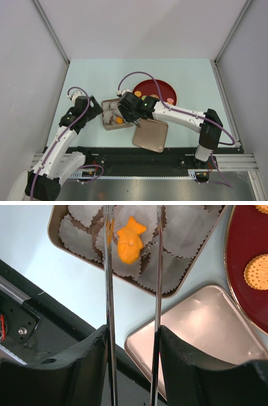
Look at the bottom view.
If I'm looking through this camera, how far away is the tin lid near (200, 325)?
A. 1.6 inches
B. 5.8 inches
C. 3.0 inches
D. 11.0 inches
D

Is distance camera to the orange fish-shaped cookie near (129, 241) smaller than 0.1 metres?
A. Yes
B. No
B

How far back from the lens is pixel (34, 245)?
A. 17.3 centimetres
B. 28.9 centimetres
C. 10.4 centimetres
B

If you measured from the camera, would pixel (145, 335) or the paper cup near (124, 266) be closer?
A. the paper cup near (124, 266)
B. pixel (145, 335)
A

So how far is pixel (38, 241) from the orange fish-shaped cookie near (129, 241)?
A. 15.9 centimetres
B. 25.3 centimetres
A

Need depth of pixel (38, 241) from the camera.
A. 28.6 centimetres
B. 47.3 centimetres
A

